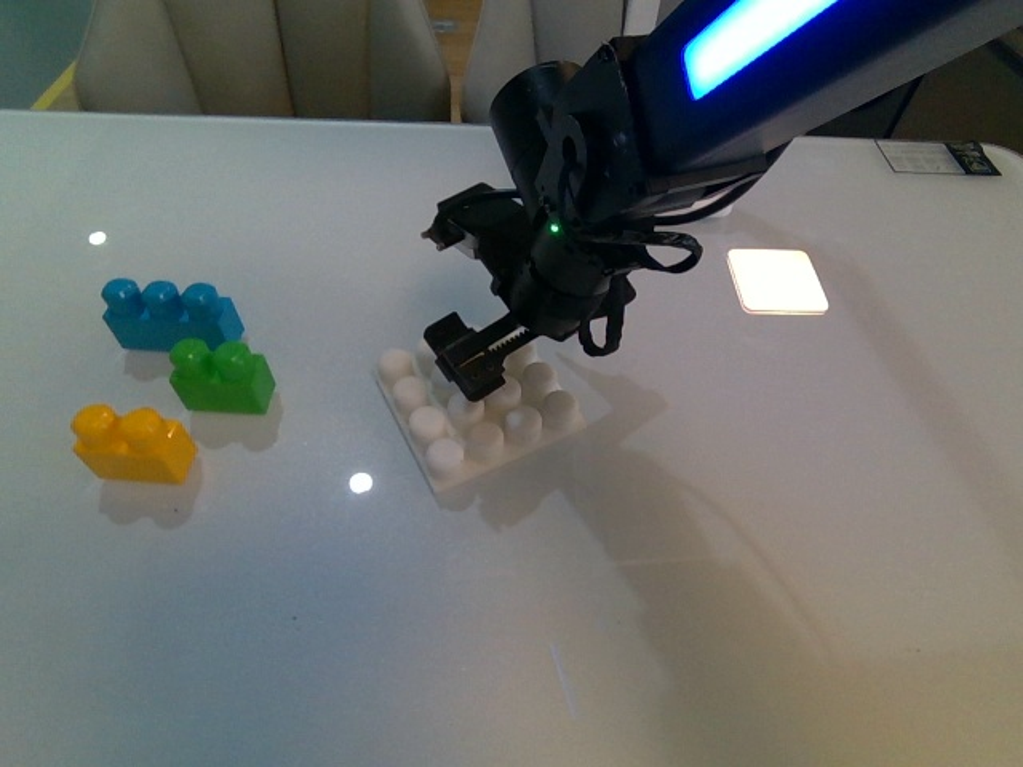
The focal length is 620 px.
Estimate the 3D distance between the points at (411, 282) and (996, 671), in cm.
54.3
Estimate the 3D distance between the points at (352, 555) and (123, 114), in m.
0.746
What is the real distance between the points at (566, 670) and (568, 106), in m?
0.336
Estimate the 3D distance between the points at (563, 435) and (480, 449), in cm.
7.0
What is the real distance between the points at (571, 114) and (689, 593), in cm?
32.3
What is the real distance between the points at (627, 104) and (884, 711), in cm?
37.3
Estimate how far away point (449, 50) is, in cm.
84.1
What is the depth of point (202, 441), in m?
0.483
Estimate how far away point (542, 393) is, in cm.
48.7
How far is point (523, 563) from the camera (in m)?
0.434
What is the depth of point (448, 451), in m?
0.462
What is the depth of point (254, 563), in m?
0.430
